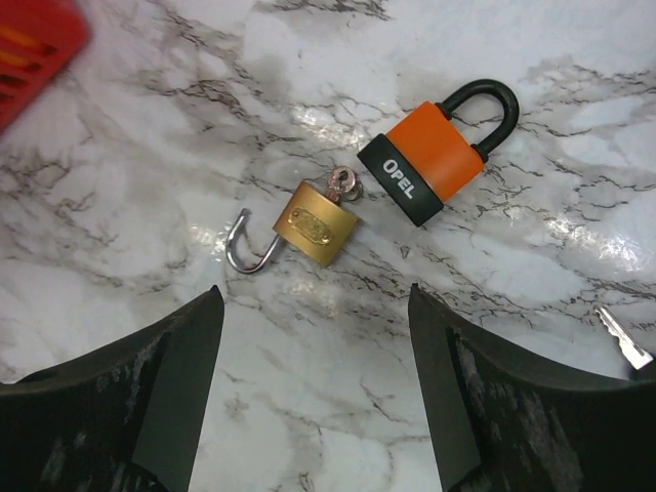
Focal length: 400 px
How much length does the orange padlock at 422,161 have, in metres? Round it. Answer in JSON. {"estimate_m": 0.07}
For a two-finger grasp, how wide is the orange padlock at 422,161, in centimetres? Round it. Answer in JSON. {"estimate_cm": 4}
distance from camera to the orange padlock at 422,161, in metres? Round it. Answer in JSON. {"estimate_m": 0.18}
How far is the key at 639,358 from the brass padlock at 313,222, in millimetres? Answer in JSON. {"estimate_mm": 167}
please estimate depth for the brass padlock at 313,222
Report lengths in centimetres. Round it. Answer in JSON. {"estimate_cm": 21}
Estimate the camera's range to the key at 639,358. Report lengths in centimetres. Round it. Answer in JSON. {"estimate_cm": 19}
